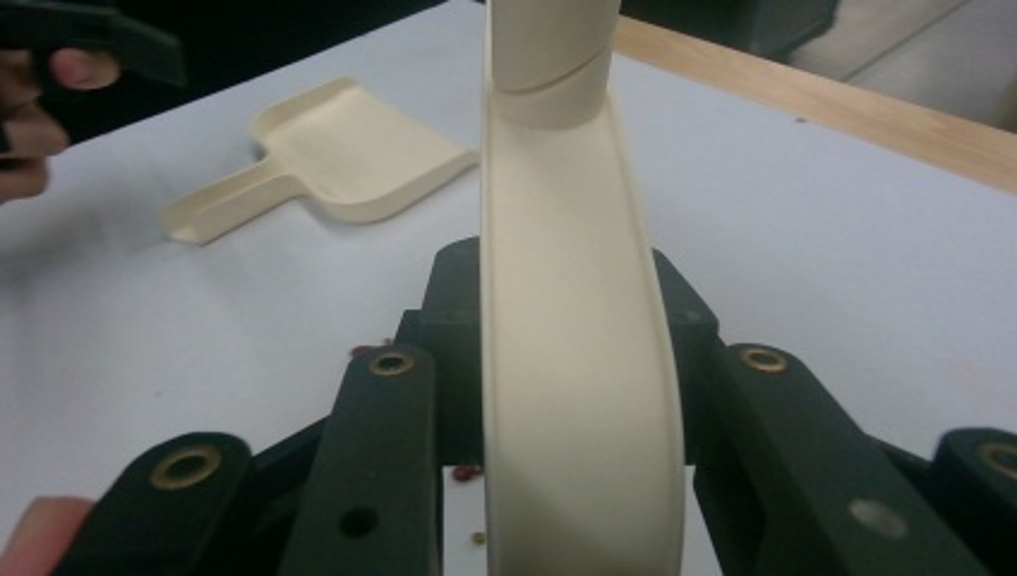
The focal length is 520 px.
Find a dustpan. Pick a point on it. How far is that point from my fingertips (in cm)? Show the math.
Where the fingertips would meet: pixel (549, 318), depth ≈ 11.2 cm
Dustpan: pixel (353, 157), depth ≈ 37.3 cm
Ahead = object depth − fingertip depth = 37.3 − 11.2 = 26.1 cm
Right of the fingertips ≈ -11.9 cm
Down from the fingertips ≈ -10.0 cm
Straight-line distance = √(ahead² + right² + down²) = √(26.1² + (-11.9)² + (-10.0)²) = 30.4 cm
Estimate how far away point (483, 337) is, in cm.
7.5
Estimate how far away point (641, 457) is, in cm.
6.8
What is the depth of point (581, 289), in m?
0.077
